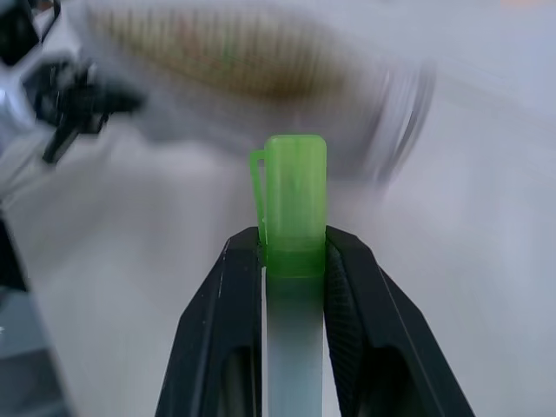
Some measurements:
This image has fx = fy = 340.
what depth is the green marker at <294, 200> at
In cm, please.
approximately 8.4 centimeters
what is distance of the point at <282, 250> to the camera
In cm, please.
approximately 8.5 centimeters
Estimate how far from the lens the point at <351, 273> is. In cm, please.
approximately 7.2 centimeters
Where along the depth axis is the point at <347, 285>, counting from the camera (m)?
approximately 0.069 meters
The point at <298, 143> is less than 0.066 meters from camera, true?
no
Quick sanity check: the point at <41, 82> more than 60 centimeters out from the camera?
no
